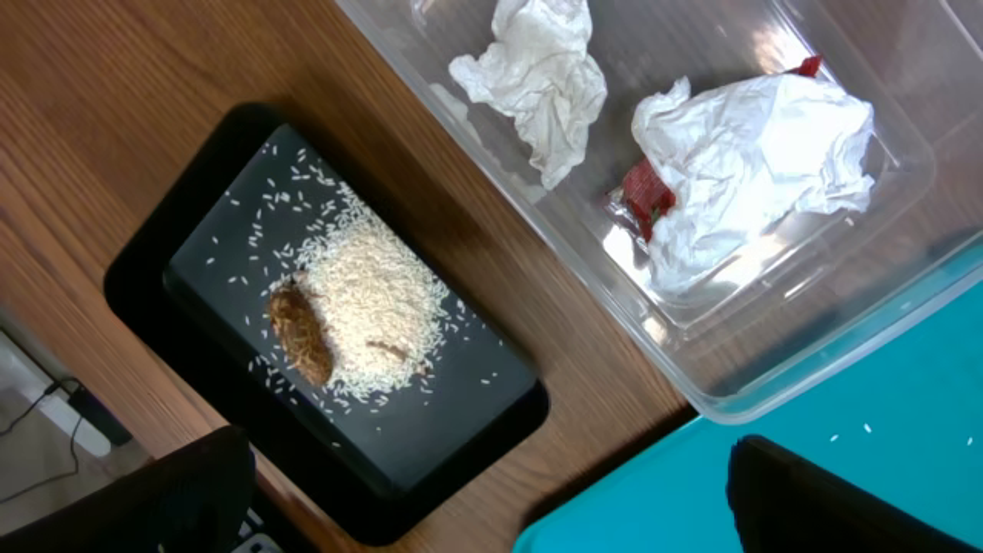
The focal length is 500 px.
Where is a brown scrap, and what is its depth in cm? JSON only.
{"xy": [303, 334], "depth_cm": 34.5}
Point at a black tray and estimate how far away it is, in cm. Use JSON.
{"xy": [183, 252], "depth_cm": 35.9}
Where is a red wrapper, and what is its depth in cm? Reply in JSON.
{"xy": [645, 192], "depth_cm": 27.6}
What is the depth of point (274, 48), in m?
0.322
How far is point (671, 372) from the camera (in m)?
0.234
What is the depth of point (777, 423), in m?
0.334
